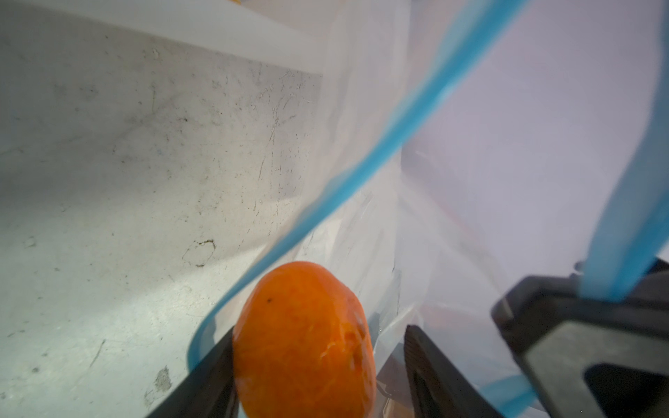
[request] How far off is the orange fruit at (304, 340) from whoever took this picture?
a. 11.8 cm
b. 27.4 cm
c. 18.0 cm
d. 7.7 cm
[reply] d
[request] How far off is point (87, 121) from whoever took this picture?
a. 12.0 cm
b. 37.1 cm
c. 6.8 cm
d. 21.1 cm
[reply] a
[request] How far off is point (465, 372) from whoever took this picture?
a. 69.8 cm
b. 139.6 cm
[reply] a
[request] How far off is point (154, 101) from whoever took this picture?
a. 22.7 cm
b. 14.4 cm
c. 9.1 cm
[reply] b
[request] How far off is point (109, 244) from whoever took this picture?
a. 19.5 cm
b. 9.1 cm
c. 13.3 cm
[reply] c
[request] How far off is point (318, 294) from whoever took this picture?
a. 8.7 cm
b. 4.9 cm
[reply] a
